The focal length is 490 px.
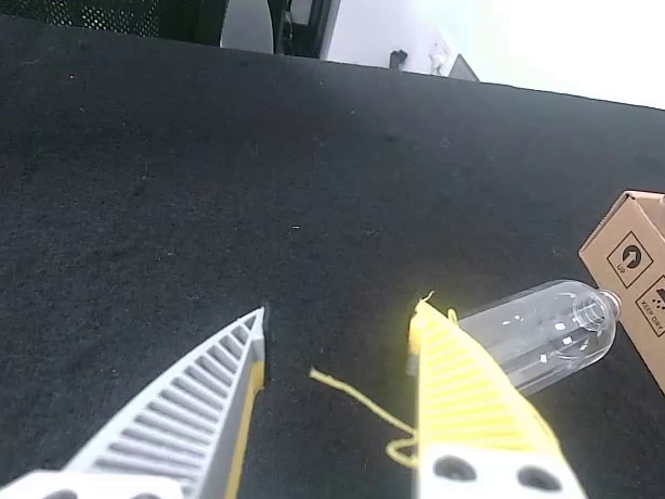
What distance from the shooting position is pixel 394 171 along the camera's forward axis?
0.33 m

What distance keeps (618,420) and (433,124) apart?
0.779 feet

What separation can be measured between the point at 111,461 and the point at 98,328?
138 millimetres

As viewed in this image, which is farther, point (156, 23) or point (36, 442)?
point (156, 23)

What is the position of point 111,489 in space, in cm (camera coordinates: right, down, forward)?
(-3.1, 3.3, 6.9)

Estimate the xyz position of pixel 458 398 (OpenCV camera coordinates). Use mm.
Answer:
(25, 30, 99)

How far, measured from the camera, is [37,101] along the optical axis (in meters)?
0.29

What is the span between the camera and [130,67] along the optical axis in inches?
13.20

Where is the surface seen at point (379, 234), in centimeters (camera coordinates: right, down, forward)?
(2.7, -0.8, 28.3)

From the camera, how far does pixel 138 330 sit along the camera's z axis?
8.13 inches

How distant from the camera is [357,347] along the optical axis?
0.23m

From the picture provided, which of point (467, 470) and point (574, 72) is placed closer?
point (467, 470)

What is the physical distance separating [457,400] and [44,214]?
0.715ft

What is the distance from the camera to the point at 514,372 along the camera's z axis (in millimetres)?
220

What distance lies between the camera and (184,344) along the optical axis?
0.21m

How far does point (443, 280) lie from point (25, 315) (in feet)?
0.65

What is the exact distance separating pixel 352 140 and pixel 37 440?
25.1 cm

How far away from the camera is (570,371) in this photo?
0.24 m

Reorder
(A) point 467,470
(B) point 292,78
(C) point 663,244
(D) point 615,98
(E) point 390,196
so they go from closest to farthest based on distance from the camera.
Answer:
1. (A) point 467,470
2. (C) point 663,244
3. (E) point 390,196
4. (B) point 292,78
5. (D) point 615,98

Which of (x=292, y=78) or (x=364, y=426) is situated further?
(x=292, y=78)

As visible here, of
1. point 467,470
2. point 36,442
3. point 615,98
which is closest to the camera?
point 467,470

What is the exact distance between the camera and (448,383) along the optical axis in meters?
0.10

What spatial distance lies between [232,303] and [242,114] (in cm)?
15.6
